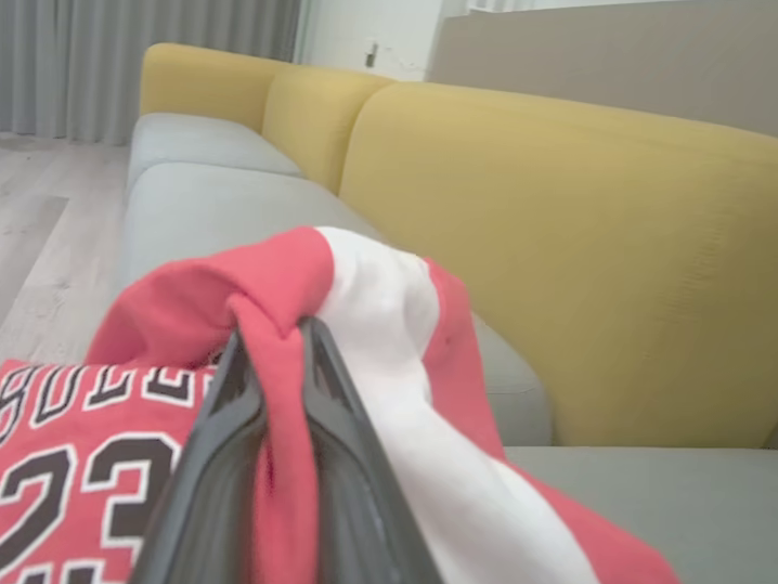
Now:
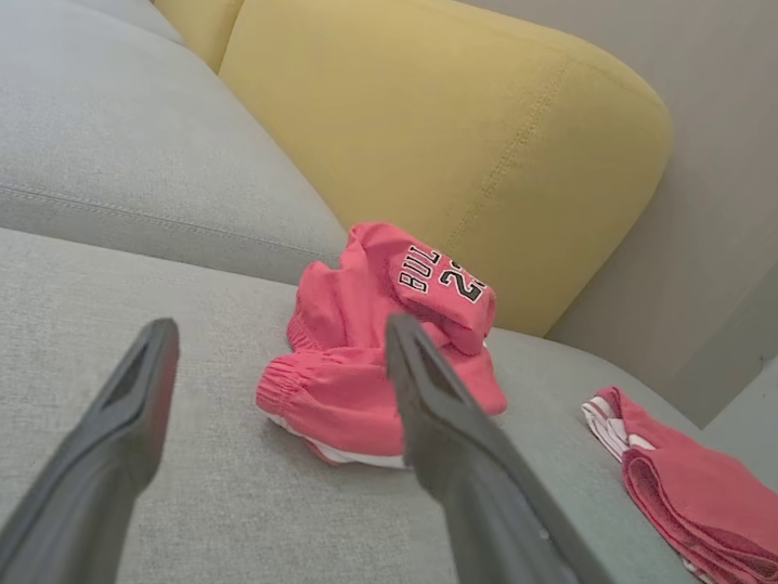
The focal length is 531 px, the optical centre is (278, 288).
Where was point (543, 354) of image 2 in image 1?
out of view
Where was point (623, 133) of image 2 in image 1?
out of view
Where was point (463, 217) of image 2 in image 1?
[655, 335]
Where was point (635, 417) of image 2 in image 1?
out of view
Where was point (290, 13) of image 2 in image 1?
[407, 137]
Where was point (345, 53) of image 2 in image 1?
[476, 174]
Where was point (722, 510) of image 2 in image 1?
out of view
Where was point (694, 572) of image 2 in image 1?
out of view
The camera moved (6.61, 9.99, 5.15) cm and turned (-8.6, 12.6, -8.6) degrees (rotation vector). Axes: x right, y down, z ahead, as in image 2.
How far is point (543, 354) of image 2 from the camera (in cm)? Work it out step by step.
Same point in image 1: out of view, so can't triangulate
Depth by eye ≈ 56.2 cm
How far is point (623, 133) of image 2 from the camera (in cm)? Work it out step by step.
Same point in image 1: out of view, so can't triangulate
Depth by eye ≈ 63.1 cm
